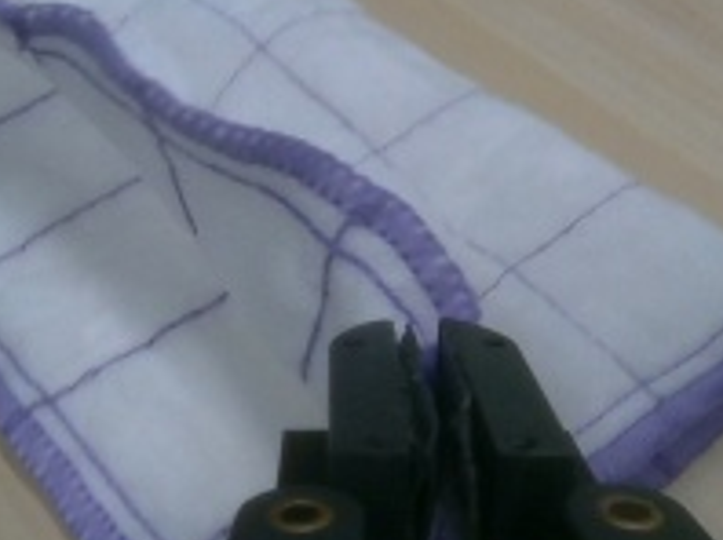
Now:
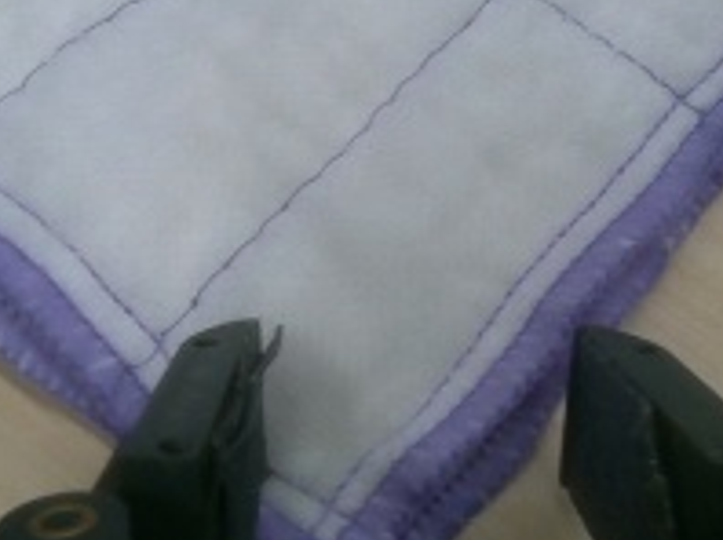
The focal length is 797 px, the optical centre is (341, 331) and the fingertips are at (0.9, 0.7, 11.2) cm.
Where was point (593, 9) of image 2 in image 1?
[578, 304]
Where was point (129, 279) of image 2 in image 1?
[157, 513]
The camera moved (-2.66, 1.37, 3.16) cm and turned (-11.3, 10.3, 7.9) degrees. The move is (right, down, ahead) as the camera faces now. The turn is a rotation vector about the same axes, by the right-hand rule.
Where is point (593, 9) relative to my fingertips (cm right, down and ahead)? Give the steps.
Match in image 1: (578, 304)
Lens distortion: small
Without the rotation = (578, 304) rotated by (11.3, -10.3, -7.9) degrees = (416, 125)
Parallax in x = 416 - 593 = -177 px
Pixels from centre = 416 - 341 = 75 px
Depth = (focal length * move right - pixels from centre * move ahead) / parallax = (797 * (-2.66) - 75 * 3.16) / (-177) = (-2120.02 - 237) / (-177) = -2357.02 / (-177) = 13.3 cm
Right of the camera = (x - centre x) * depth / focal length = (593 - 341) * 13.3 / 797 = 4.2 cm
Down from the camera = (y - centre y) * depth / focal length = (9 - 331) * 13.3 / 797 = -5.4 cm
From the fingertips = (right, down, depth) - fingertips = (4.2, -5.4, 13.3) - (0.9, 0.7, 11.2) = (3.3, -6.1, 2.1) cm
Would closing now pinch that exact spot? no
